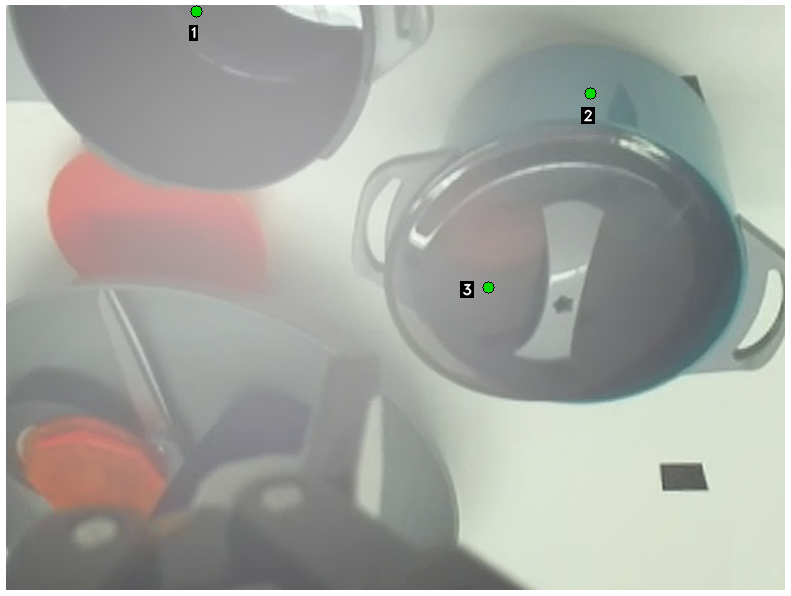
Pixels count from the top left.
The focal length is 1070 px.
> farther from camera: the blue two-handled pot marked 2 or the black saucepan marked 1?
That would be the black saucepan.
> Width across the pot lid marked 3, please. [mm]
My estimate is 117mm.
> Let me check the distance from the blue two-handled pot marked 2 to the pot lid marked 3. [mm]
72mm or so.
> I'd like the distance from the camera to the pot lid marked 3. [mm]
About 355mm.
